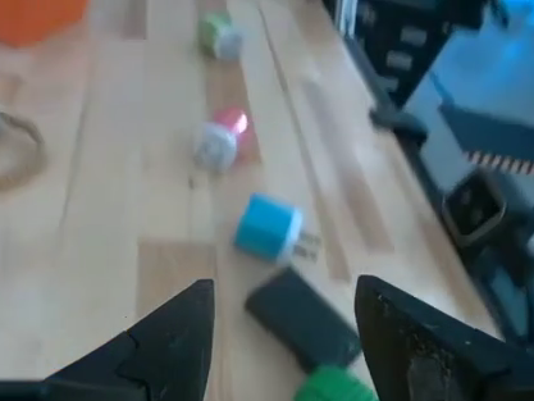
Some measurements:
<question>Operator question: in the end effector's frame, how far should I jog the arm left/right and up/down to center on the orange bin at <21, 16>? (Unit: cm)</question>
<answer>18.1 cm to the left, then 9.6 cm up</answer>
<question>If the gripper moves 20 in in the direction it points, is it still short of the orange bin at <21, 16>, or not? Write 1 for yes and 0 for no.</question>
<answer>0</answer>
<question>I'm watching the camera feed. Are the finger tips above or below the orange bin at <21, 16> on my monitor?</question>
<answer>below</answer>
